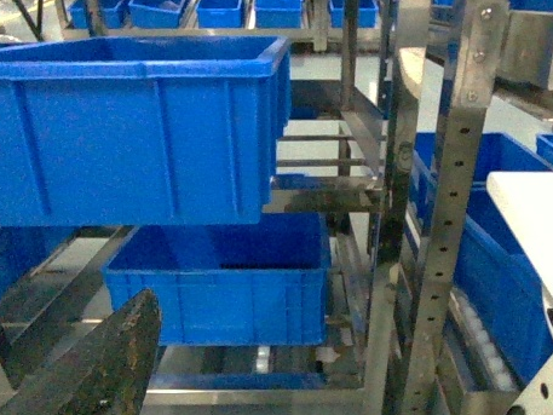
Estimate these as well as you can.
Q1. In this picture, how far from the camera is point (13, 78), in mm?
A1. 466 mm

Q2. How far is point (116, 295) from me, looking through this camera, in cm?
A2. 95 cm

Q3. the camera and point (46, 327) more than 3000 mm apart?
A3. nope

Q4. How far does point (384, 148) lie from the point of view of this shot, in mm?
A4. 647 mm

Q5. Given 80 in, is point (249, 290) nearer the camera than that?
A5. yep

